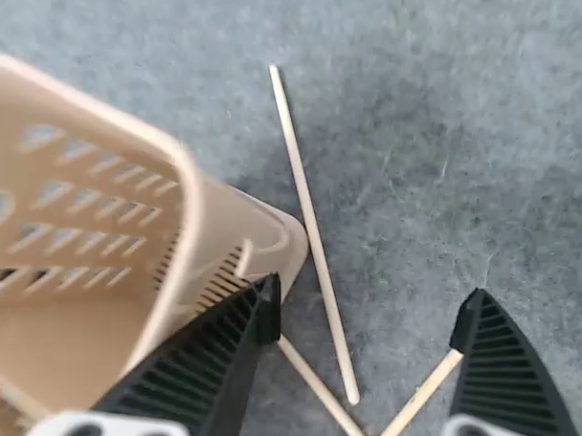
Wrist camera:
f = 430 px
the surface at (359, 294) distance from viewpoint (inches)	8.9
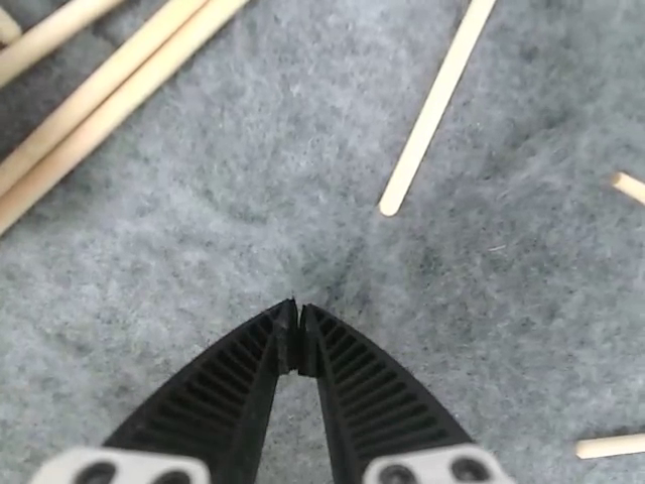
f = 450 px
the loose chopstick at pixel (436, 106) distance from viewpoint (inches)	4.9
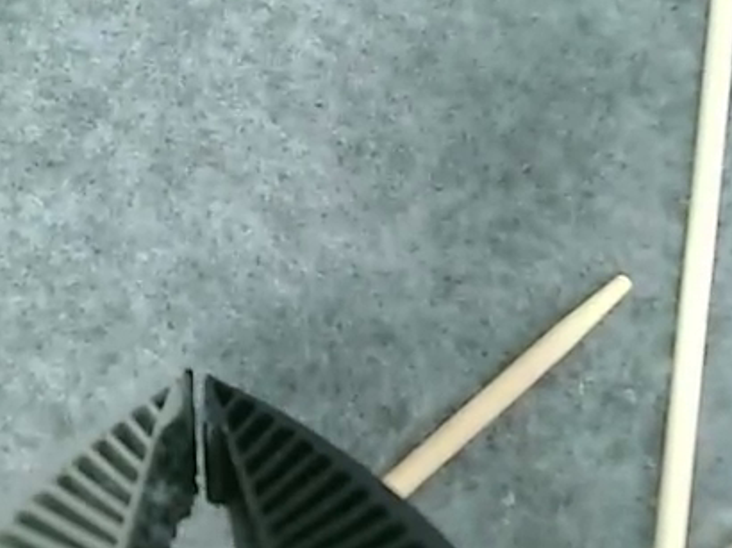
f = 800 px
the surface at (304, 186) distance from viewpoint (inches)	6.4
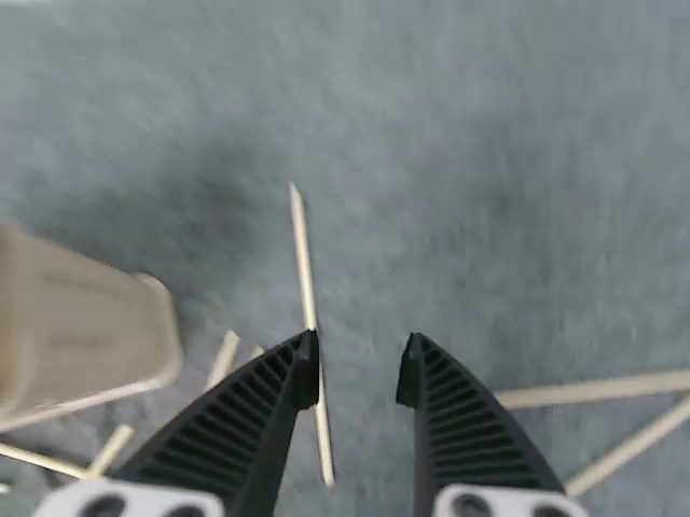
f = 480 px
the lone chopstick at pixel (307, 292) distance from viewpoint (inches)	12.4
